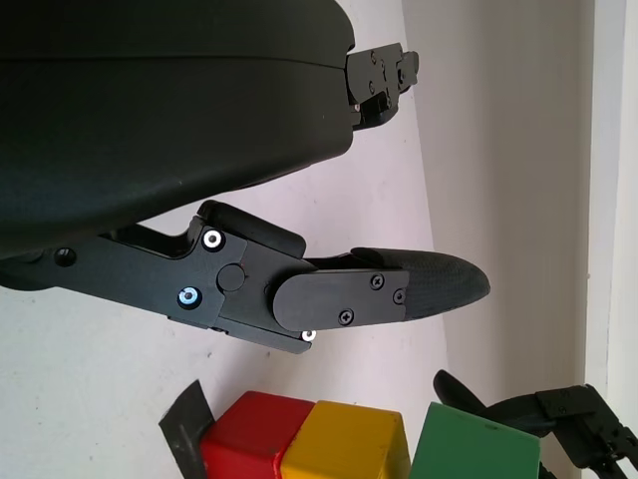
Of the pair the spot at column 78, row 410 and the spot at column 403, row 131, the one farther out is the spot at column 403, row 131.
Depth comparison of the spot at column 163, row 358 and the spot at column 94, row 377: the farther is the spot at column 163, row 358.
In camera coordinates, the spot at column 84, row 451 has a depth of 0.148 m.
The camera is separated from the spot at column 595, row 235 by 0.409 m.
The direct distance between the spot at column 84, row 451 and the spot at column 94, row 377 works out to 0.027 m.
